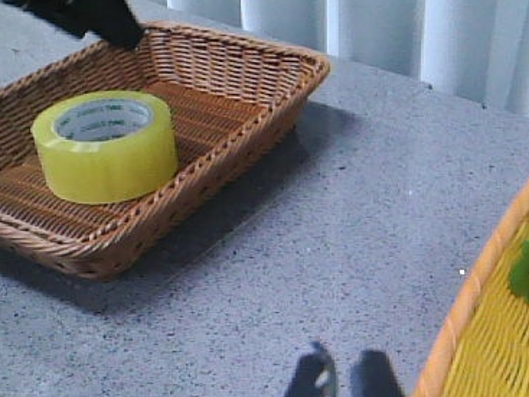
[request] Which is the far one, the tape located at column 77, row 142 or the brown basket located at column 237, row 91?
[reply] brown basket
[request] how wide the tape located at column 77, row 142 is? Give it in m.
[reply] 0.105
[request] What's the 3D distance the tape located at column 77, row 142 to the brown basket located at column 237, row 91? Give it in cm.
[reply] 20.2
